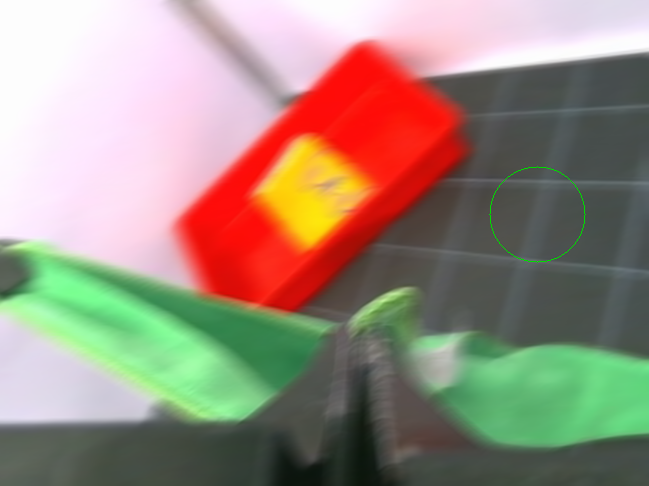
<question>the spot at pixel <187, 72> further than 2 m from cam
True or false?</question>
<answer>false</answer>
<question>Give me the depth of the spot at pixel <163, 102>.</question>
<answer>0.974 m</answer>
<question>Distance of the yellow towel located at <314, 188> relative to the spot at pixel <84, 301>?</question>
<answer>0.677 m</answer>
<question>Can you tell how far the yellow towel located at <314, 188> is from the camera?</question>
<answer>0.910 m</answer>
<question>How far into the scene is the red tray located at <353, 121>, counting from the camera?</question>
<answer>0.972 m</answer>
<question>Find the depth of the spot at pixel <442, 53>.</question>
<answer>0.877 m</answer>
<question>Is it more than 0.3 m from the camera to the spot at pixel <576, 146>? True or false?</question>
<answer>true</answer>
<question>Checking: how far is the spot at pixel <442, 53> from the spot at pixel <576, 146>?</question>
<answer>0.281 m</answer>
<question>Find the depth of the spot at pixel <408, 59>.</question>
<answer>0.919 m</answer>
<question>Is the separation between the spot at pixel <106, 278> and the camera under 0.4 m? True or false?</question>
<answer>true</answer>
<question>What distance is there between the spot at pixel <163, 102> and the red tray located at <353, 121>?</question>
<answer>0.312 m</answer>
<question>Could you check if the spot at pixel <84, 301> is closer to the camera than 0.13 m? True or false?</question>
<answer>false</answer>
